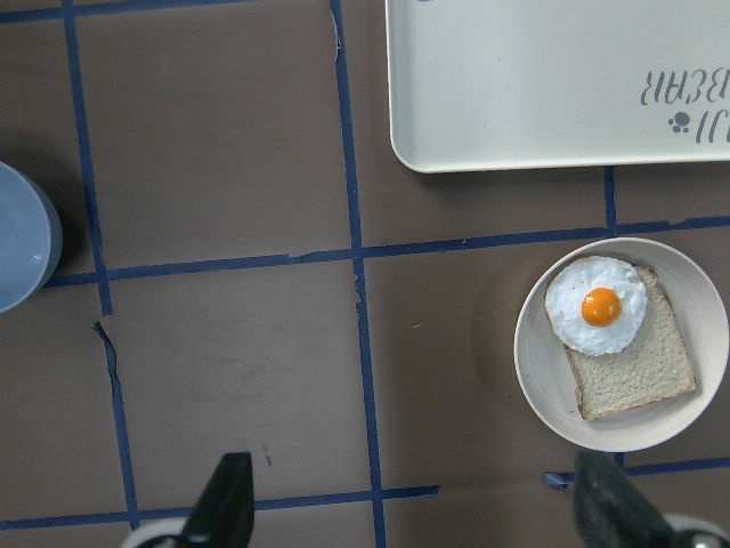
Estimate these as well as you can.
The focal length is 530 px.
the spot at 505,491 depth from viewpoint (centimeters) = 52.0
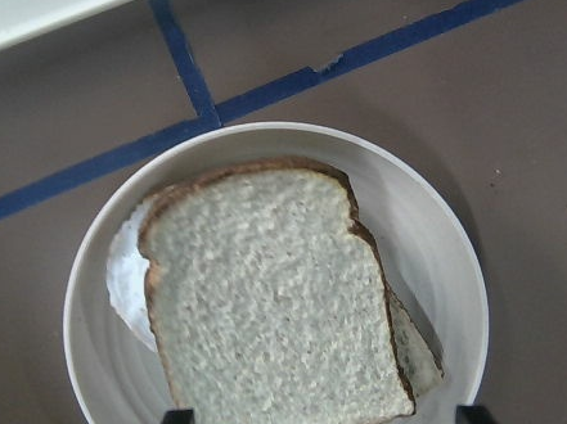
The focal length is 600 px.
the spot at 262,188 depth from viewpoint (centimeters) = 24.9
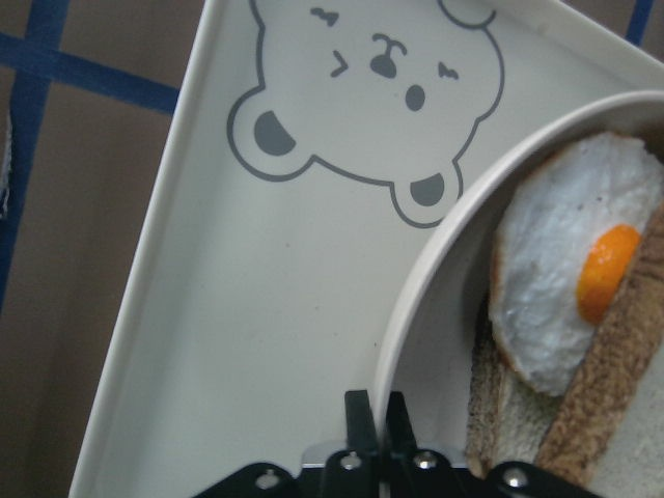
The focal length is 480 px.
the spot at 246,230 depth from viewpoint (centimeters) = 18.5
